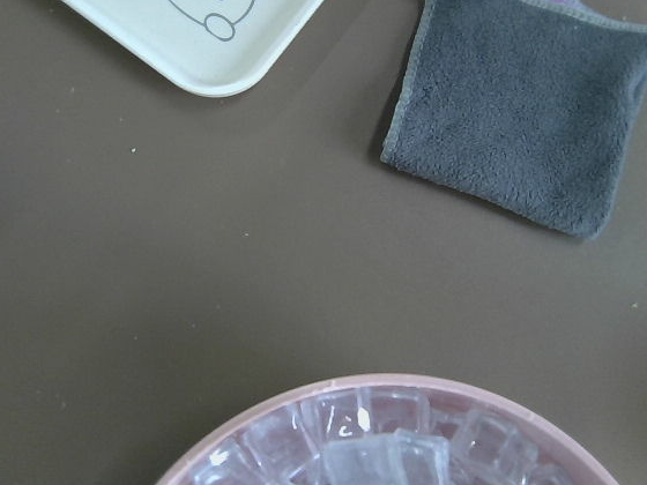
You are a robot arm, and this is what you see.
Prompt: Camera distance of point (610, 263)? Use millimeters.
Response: 286 millimeters.

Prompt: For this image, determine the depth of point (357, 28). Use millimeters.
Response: 293 millimeters.

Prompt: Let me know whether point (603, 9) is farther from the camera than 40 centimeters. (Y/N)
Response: N.

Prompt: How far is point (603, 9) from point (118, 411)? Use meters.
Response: 0.34 meters.

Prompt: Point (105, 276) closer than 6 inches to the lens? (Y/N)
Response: N.

